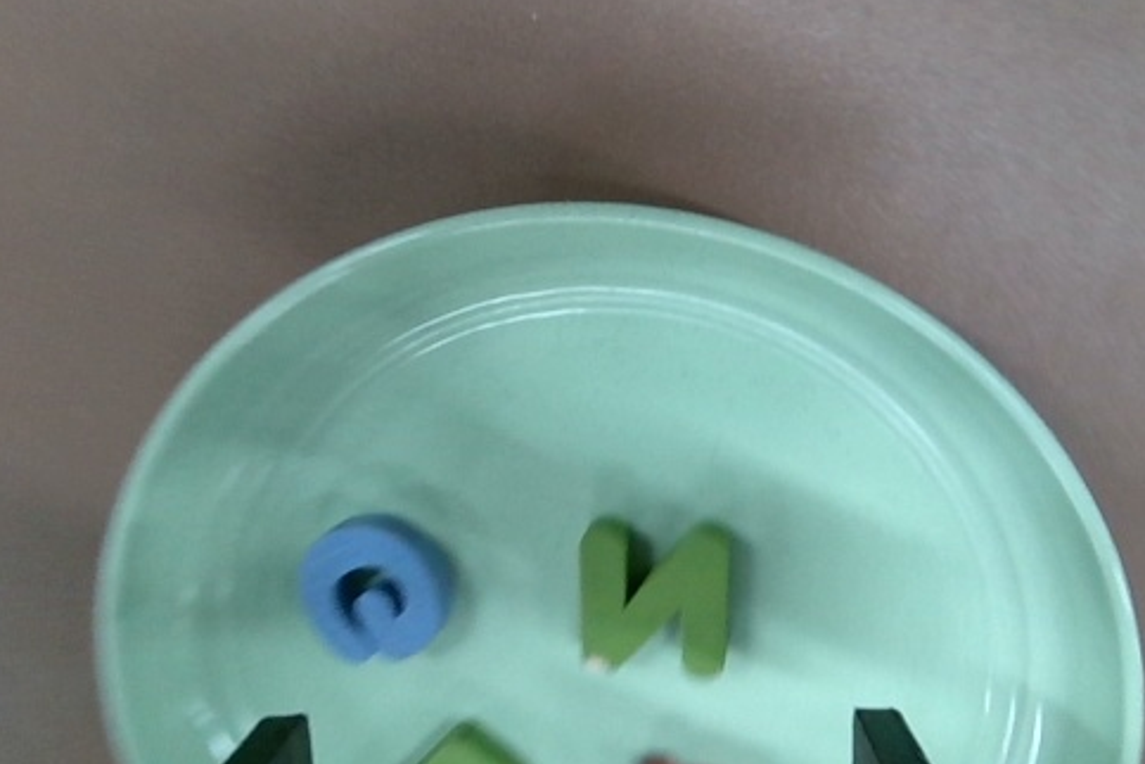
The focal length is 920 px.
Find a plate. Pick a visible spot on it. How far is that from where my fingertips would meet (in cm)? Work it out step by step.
Where the fingertips would meet: at (582, 727), depth ≈ 16.4 cm
Plate: at (591, 342), depth ≈ 17.7 cm
Ahead = object depth - fingertip depth = 17.7 - 16.4 = 1.3 cm
Right of the fingertips ≈ 0.1 cm
Down from the fingertips ≈ -6.9 cm
Total distance = sqrt(ahead^2 + right^2 + down^2) = sqrt(1.3^2 + 0.1^2 + (-6.9)^2) = 7.0 cm
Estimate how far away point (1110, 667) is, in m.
0.162
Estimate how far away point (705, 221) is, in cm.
14.8
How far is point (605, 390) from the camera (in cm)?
18.0
